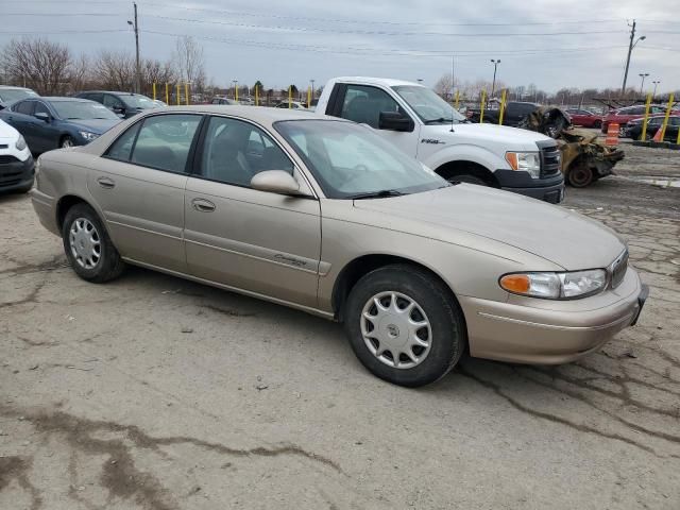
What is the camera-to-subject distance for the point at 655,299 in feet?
16.2

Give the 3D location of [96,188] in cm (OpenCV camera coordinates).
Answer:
(-193, -53, 457)

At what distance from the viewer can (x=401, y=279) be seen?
320 centimetres

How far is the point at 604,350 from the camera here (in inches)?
155

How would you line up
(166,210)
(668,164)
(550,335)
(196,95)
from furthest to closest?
(196,95) > (668,164) > (166,210) > (550,335)

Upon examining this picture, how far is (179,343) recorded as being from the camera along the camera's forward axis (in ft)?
12.5

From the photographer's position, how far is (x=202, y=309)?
173 inches

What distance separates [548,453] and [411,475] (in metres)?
0.72

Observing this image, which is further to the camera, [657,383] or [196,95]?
[196,95]

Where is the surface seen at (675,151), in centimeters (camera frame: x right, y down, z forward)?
(1127, -348, 1938)

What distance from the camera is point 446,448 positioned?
277cm

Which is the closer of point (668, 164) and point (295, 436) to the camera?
point (295, 436)

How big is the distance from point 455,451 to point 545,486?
1.39ft

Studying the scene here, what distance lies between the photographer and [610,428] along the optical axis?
3.00m

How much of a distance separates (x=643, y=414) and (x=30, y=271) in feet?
16.3

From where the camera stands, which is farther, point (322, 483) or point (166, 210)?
point (166, 210)

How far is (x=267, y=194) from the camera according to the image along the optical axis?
3.70 metres

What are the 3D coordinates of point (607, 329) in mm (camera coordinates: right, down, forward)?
(1396, 391, 3010)

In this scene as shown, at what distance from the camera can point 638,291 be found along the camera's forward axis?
3.40 meters

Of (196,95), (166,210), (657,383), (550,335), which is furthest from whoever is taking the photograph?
(196,95)

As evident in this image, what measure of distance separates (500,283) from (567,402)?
0.89m

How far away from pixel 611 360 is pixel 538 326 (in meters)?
1.22

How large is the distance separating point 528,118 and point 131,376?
11446 mm
